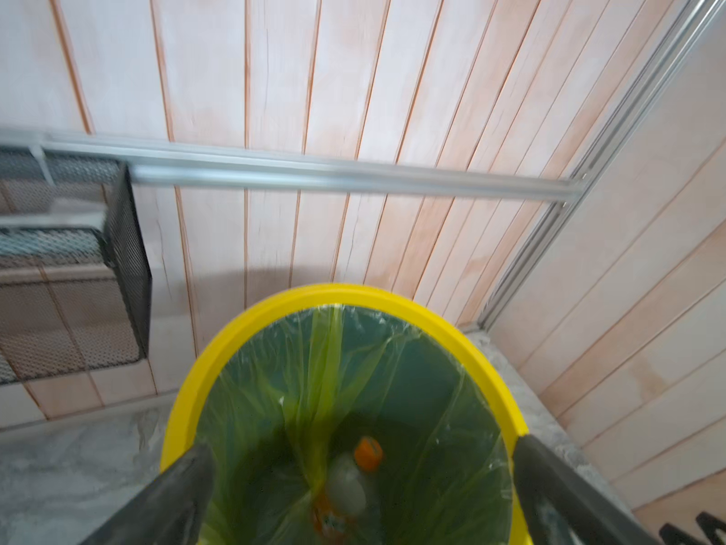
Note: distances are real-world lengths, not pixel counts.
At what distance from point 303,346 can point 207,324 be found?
226 millimetres

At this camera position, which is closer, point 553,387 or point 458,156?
point 458,156

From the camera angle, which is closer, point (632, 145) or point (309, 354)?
point (309, 354)

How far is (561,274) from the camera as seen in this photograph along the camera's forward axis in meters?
0.683

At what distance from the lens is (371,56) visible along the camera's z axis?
1.166ft

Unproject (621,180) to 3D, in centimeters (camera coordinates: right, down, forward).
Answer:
(48.2, -16.1, 57.5)

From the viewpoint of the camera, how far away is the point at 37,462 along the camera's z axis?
0.393 m

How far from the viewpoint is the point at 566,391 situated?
2.277ft

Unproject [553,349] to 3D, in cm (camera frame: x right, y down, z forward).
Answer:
(44.8, 17.1, 71.3)

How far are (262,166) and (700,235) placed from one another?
67.5 centimetres

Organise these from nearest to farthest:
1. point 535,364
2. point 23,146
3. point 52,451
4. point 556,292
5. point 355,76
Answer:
point 23,146, point 355,76, point 52,451, point 556,292, point 535,364

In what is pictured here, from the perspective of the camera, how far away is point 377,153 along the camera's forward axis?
1.407 ft

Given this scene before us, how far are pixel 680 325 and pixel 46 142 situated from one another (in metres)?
0.866

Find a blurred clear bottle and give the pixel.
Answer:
(348,484)

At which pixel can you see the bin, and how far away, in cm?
(267,307), 28.6 cm

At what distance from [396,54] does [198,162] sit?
252 mm

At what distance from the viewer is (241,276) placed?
0.452 m

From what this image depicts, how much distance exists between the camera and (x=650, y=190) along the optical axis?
0.542 m

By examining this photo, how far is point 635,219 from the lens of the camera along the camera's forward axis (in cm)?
56.2
